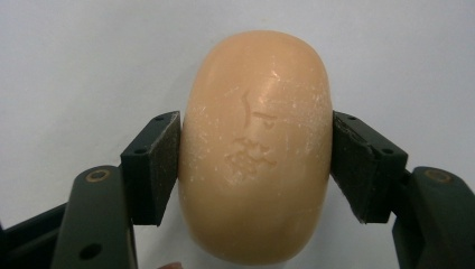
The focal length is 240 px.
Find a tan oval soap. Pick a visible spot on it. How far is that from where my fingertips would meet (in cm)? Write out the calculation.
Where the fingertips would meet: at (248, 124), depth ≈ 10.8 cm
Tan oval soap: at (255, 145), depth ≈ 7.6 cm
Forward = object depth - fingertip depth = 7.6 - 10.8 = -3.2 cm
Right of the fingertips ≈ 0.1 cm
Down from the fingertips ≈ 0.8 cm
Distance = √(forward² + right² + down²) = √((-3.2)² + 0.1² + 0.8²) = 3.3 cm
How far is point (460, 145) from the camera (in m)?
0.123
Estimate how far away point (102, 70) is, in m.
0.131
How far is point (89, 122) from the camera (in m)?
0.127
